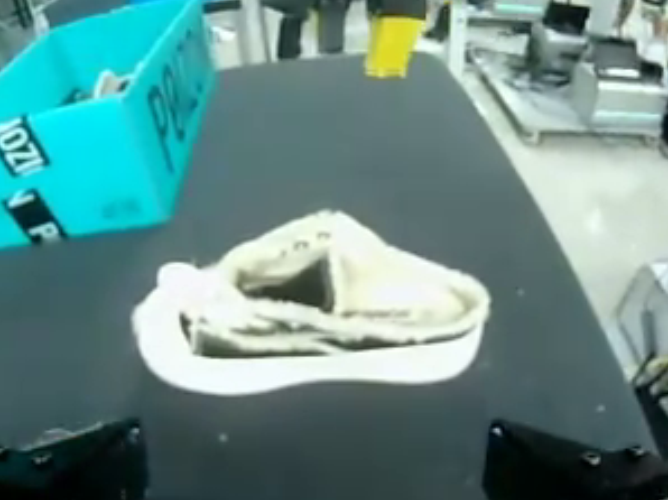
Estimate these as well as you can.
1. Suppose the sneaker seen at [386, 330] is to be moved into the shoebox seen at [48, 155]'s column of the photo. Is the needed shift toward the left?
yes
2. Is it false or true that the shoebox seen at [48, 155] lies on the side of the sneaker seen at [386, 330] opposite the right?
true
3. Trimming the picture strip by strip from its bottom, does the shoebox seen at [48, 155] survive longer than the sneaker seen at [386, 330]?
yes
